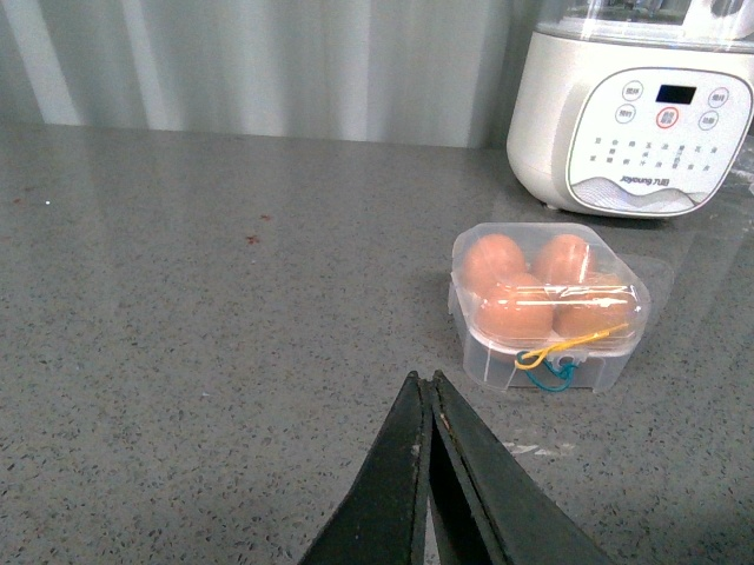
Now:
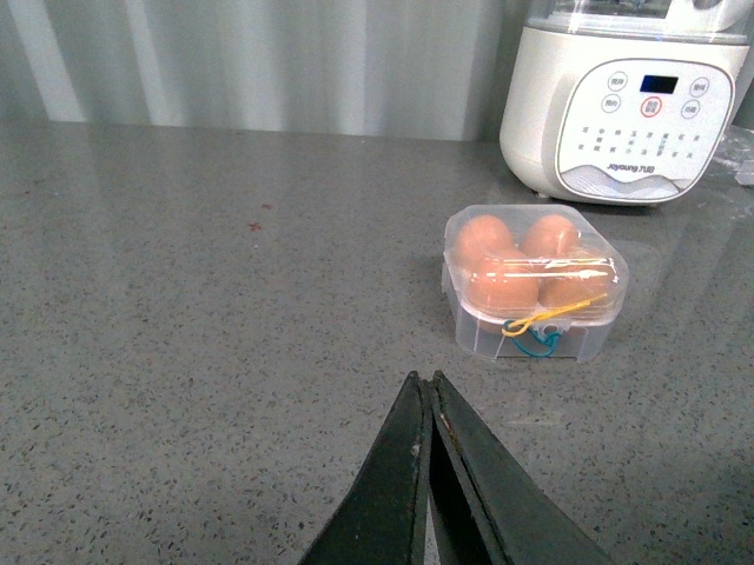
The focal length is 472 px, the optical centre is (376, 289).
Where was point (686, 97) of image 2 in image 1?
[704, 107]
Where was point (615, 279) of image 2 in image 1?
[637, 309]
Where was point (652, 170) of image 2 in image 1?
[666, 182]
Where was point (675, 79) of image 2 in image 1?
[693, 89]
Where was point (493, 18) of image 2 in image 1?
[500, 22]
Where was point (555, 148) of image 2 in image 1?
[566, 159]
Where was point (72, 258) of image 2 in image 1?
[60, 273]
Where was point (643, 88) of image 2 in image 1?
[659, 98]
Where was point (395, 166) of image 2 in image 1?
[398, 174]
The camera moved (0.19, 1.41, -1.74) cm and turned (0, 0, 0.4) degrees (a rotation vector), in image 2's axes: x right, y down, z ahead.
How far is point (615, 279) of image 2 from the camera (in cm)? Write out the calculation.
Same point in image 1: (637, 309)
Lens distortion: small
With the camera's turn undone = (637, 309) rotated by (0, 0, -0.4) degrees = (637, 307)
Parallax in y = 307 - 279 = 28 px
Pixels from centre = 307 - 289 = 18 px
Depth = (focal length * move down - pixels from centre * move ahead) / parallax = (472 * 1.41 - 18 * (-1.74)) / 28 = (665.52 - (-31.32)) / 28 = 696.84 / 28 = 24.9 cm
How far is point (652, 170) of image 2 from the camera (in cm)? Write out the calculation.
Same point in image 1: (666, 182)
Lens distortion: small
With the camera's turn undone = (666, 182) rotated by (0, 0, -0.4) degrees = (665, 180)
Parallax in x = 665 - 652 = 13 px
Pixels from centre = 665 - 376 = 289 px
Depth = (focal length * move right - pixels from centre * move ahead) / parallax = (472 * 0.19 - 289 * (-1.74)) / 13 = (89.68 - (-502.86)) / 13 = 592.54 / 13 = 45.6 cm
